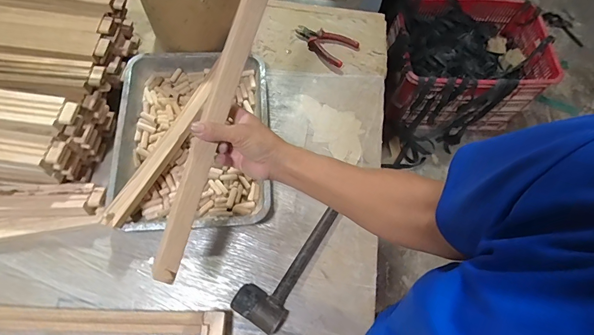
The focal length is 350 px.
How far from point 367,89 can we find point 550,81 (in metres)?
0.98

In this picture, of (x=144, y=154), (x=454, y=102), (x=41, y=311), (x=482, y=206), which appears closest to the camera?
(x=482, y=206)

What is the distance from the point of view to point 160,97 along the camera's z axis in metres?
0.74

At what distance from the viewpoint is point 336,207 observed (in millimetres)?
488

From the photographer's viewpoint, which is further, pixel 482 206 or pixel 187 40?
pixel 187 40

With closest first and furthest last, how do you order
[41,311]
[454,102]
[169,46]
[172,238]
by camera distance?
[172,238] → [41,311] → [169,46] → [454,102]

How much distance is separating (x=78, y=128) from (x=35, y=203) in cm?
15.2

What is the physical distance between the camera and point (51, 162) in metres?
0.58

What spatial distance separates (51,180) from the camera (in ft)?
2.10

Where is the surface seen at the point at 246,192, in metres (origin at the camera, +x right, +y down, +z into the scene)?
(-0.098, 0.049, 0.685)

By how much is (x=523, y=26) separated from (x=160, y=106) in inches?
63.39

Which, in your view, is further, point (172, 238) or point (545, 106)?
point (545, 106)

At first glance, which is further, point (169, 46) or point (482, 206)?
point (169, 46)

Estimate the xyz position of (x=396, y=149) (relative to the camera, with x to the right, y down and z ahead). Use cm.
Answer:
(44.6, -8.2, 158.3)

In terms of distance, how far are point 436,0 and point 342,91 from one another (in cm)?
94.8

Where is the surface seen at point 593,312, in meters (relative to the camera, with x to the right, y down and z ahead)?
(0.151, 0.074, 0.182)

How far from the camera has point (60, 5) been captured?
70.1 cm

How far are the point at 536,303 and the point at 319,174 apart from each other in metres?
0.30

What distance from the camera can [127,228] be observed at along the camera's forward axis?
2.012 feet

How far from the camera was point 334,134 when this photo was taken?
2.505 ft

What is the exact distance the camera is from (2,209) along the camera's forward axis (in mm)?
614

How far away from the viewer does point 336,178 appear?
46.6 cm

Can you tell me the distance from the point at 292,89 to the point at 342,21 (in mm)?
239
